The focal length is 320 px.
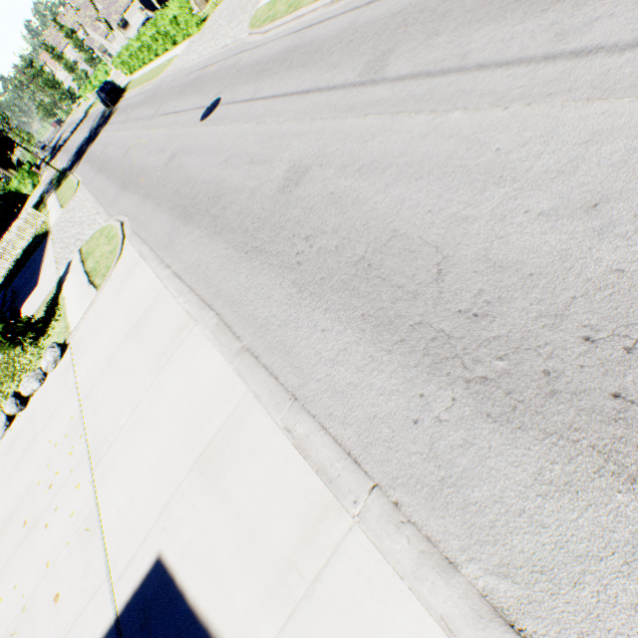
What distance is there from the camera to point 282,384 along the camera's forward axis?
405 cm

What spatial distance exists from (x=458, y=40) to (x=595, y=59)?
2.35m

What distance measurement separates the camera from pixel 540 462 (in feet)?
7.70

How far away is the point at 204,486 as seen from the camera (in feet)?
13.1

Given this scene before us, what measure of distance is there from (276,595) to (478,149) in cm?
530

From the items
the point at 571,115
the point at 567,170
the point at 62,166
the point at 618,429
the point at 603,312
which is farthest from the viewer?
the point at 62,166

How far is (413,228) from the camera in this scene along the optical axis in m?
3.95

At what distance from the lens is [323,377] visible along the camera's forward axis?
375 centimetres

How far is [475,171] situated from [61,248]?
19.1 metres

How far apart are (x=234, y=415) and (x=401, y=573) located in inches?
102

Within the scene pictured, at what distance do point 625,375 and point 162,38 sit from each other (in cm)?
3329

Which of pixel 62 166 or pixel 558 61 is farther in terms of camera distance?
pixel 62 166

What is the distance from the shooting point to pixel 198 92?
44.7 ft

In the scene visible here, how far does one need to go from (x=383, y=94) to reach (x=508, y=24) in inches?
75.7

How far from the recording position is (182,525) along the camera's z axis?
154 inches

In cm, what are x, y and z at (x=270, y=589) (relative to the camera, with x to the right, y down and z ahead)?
(-46, 257, 302)

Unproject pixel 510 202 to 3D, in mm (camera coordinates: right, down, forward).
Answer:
(2021, -1223, 3359)

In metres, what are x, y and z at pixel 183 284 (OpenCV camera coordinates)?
(-2.86, -0.73, 6.77)

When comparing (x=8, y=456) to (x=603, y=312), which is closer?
(x=603, y=312)

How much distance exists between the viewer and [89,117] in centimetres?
4547

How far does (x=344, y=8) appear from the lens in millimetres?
8430

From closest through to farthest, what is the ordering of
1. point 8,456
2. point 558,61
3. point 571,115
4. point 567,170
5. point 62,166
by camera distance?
point 567,170 → point 571,115 → point 558,61 → point 8,456 → point 62,166
